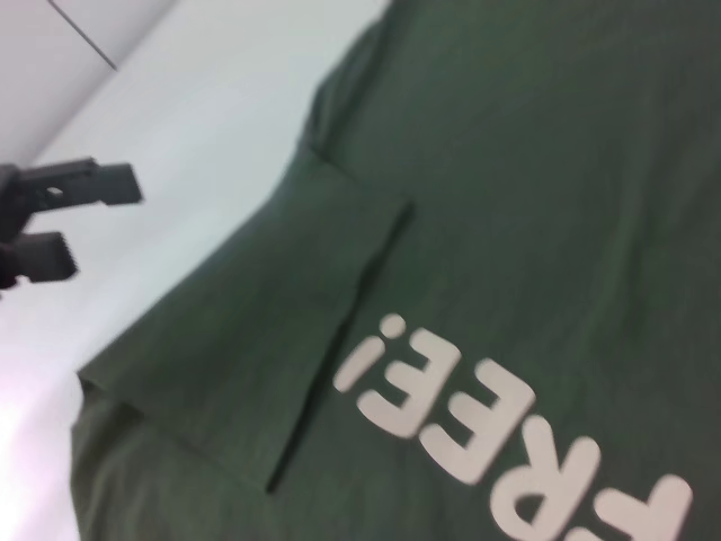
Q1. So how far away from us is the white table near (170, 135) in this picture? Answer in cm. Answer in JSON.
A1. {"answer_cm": 59.5}

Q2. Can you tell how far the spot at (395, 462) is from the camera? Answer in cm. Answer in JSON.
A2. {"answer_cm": 32.1}

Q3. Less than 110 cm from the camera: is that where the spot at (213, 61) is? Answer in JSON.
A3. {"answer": true}

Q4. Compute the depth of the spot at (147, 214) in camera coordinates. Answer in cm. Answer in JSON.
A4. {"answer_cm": 54.8}

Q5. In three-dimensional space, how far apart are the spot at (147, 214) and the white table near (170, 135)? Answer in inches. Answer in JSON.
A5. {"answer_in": 3.4}

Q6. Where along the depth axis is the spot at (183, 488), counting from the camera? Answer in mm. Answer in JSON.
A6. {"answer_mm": 373}

